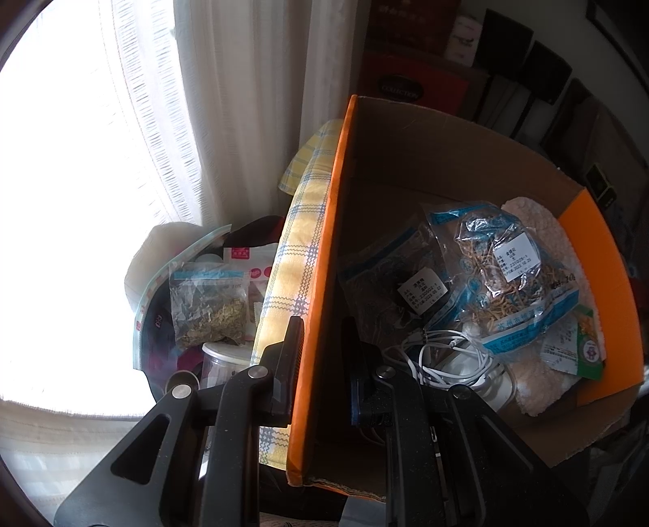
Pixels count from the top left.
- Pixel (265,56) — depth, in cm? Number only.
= 22.1
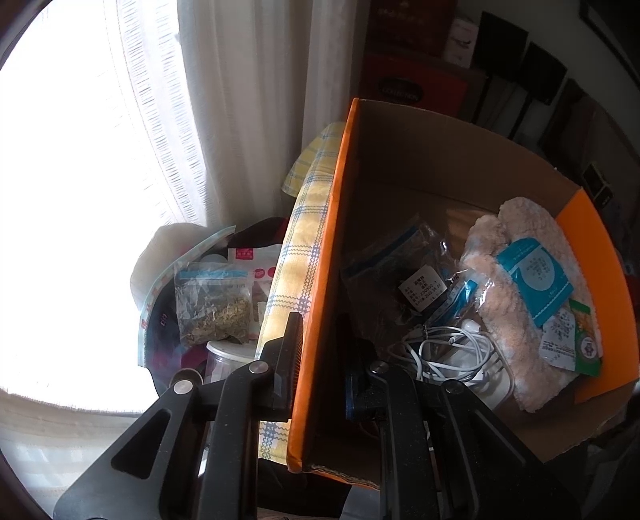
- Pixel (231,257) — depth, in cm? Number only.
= 42.2
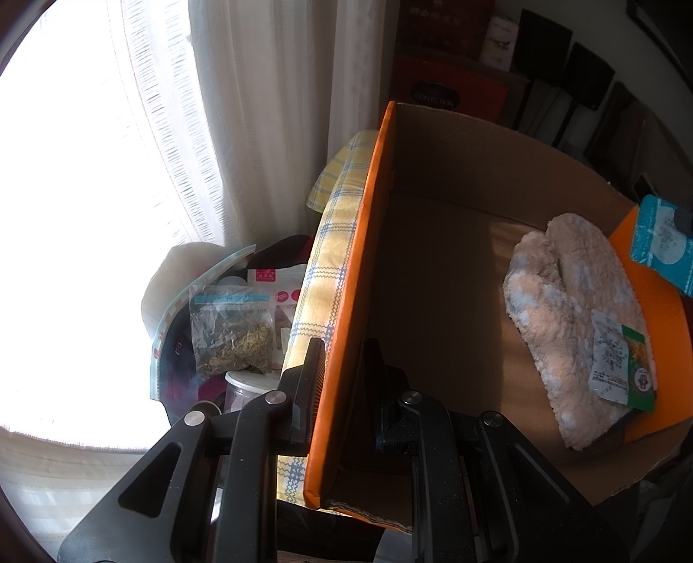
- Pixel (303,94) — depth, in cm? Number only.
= 27.5
